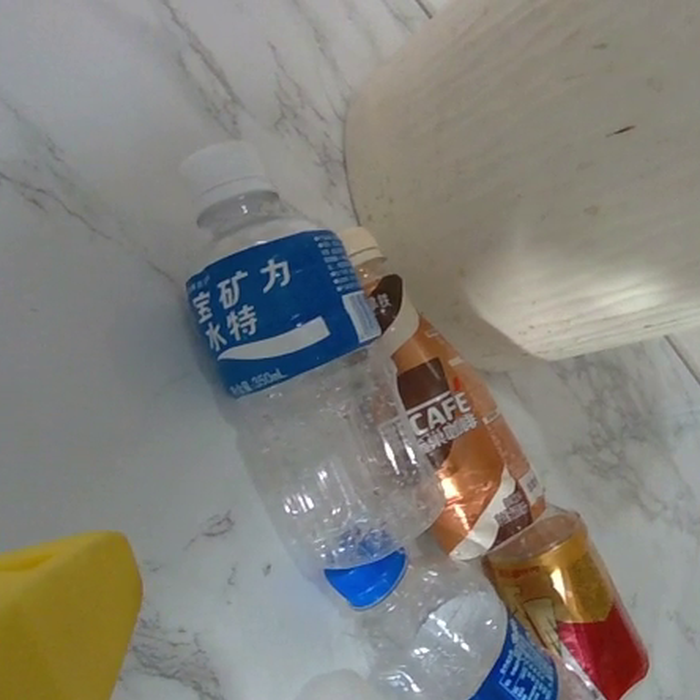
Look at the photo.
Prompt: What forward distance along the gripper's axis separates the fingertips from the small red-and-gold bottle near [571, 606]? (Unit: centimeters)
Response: 15.0 centimeters or so.

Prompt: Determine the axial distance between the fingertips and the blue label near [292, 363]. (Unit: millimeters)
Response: 116 millimeters from the fingertips.

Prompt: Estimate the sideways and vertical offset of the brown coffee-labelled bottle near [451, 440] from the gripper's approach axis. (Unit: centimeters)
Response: The sideways and vertical offset from the gripper's axis to the brown coffee-labelled bottle near [451, 440] is 0.1 centimeters to the right and 8.7 centimeters down.

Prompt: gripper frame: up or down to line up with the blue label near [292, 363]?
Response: In the gripper's own frame, pointing straight at the blue label near [292, 363] requires the gripper to move down.

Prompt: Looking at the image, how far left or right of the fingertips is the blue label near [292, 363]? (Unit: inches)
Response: 2.1 inches to the left to line up with the blue label near [292, 363].

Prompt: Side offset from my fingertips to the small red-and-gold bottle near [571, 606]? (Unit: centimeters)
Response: Approximately 6.4 centimeters to the right.

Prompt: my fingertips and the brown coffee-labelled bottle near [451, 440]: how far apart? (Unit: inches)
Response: 7.0 inches from the fingertips.

